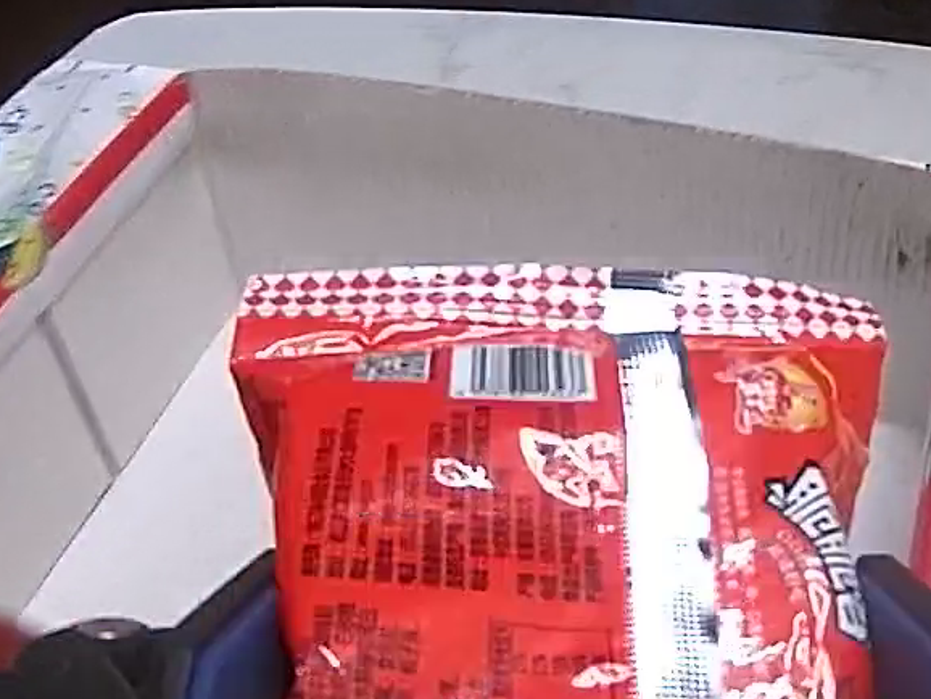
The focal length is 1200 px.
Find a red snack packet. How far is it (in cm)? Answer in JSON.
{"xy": [571, 596], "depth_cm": 12.7}
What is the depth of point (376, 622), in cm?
12.3
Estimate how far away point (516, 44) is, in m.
0.615
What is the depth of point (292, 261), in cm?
45.2
